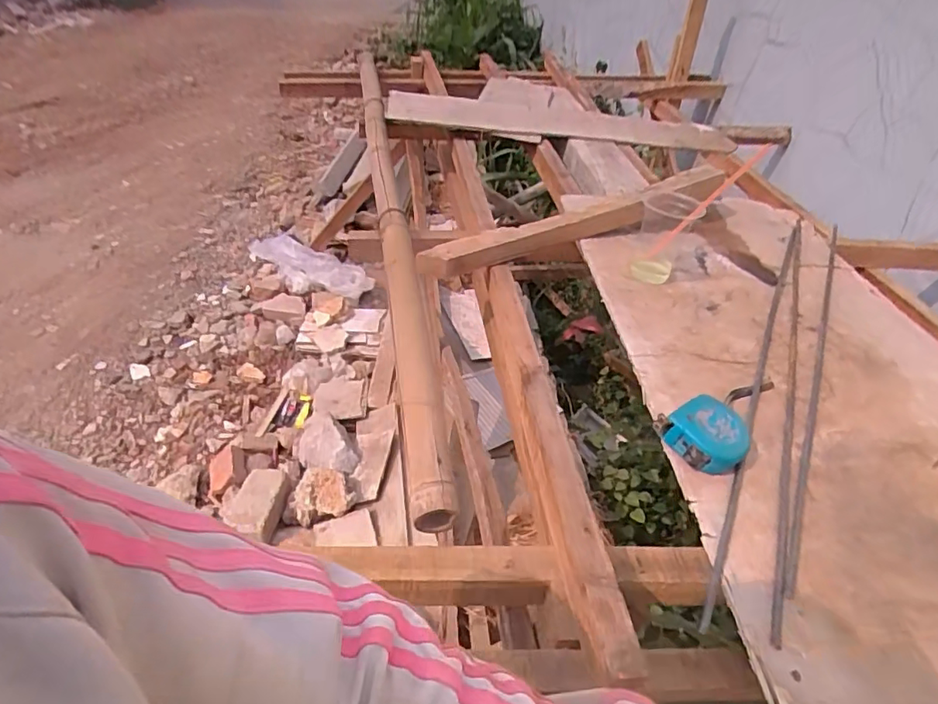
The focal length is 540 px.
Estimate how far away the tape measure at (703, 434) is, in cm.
56.7
